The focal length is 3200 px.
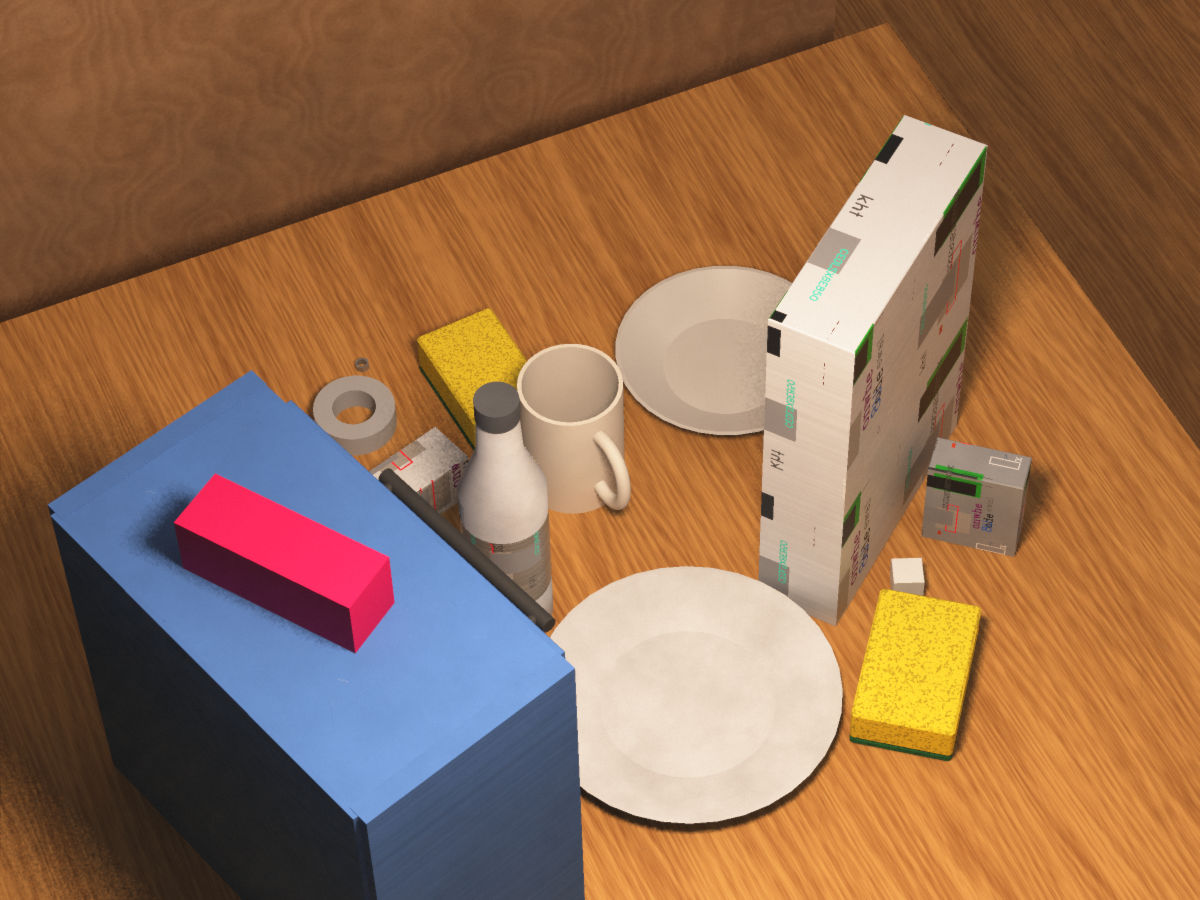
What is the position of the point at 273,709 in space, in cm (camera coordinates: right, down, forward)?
(-18.9, 15.1, 185.7)

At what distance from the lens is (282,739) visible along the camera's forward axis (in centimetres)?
184.4

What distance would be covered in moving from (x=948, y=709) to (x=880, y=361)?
0.250 m

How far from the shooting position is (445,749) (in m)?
1.838

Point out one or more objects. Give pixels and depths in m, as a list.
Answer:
- box (867, 366): 2.034 m
- bottle (506, 495): 2.104 m

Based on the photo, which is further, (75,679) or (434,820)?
(75,679)

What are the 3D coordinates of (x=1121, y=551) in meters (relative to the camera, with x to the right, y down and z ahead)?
(0.369, 0.072, 2.263)

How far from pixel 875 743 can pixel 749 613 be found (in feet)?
0.434

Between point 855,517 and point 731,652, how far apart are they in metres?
0.135

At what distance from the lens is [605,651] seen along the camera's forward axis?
7.246ft

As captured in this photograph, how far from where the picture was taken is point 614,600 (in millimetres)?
2225

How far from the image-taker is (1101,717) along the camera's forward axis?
2.177 metres

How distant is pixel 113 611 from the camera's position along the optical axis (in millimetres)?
1957

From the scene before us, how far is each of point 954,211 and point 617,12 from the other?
0.605 metres

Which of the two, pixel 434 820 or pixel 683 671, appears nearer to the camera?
pixel 434 820

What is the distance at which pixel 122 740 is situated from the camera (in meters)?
2.113

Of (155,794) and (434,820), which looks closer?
(434,820)

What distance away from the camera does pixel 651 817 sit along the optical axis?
2112 mm
